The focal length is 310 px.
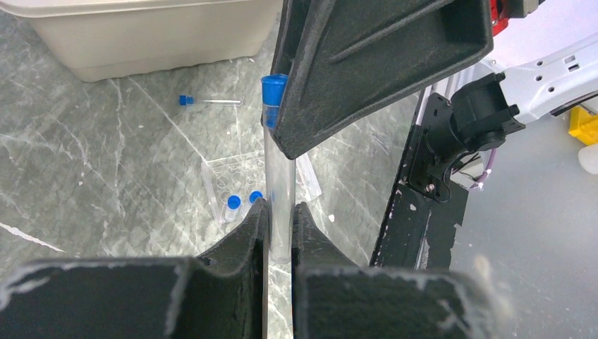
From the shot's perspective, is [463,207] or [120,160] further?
[463,207]

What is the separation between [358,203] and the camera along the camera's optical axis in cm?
43.7

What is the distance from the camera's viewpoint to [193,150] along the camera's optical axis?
391 mm

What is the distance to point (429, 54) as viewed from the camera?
0.356 feet

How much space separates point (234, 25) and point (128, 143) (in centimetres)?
19.3

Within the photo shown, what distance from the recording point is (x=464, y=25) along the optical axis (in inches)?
4.02

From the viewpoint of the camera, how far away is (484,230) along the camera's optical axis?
0.49 meters

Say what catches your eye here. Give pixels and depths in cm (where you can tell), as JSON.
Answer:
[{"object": "clear rack", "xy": [228, 177]}, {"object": "clear blue-capped tube", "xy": [280, 166]}, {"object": "beige bin", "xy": [141, 42], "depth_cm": 33.5}]

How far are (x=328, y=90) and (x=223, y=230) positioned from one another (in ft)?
0.99

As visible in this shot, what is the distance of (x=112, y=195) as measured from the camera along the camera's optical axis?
34.6 centimetres

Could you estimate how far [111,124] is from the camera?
37.1 centimetres

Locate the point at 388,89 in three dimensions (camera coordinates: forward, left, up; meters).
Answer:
(0.110, -0.032, 0.030)

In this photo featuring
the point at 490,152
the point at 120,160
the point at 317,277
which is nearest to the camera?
the point at 317,277

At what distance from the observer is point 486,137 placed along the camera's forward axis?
39.4 centimetres

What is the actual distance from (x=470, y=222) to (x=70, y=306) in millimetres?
546

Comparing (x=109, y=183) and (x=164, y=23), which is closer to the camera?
(x=164, y=23)

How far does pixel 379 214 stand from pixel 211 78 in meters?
0.31

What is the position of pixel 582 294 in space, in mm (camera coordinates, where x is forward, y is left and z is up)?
(505, -476, -206)
